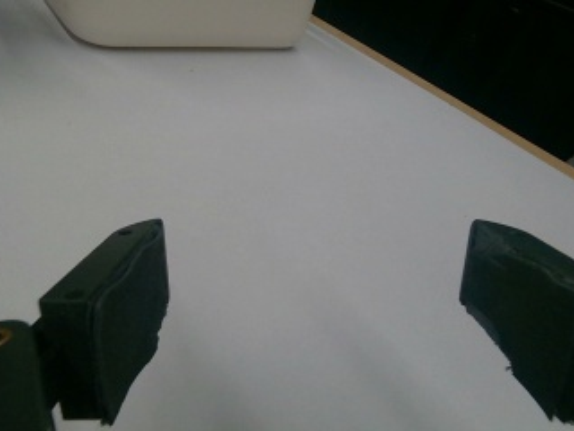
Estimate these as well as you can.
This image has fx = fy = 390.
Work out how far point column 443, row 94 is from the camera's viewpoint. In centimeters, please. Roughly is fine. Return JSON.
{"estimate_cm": 52}
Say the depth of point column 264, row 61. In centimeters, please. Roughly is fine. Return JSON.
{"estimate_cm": 39}
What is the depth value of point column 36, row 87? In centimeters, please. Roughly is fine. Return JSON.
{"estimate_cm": 25}
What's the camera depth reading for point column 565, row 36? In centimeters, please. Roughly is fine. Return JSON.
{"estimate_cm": 127}
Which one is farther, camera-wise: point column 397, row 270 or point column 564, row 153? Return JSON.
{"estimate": "point column 564, row 153"}
